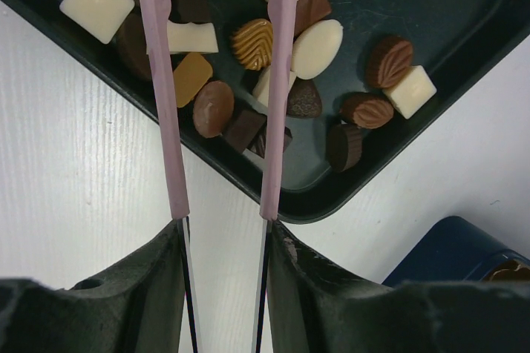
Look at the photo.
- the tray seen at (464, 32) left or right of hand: Right.
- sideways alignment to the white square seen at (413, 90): Right 12.8 centimeters.
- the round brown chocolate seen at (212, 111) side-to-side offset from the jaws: Left 0.8 centimeters.
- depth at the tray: 22.3 centimeters.
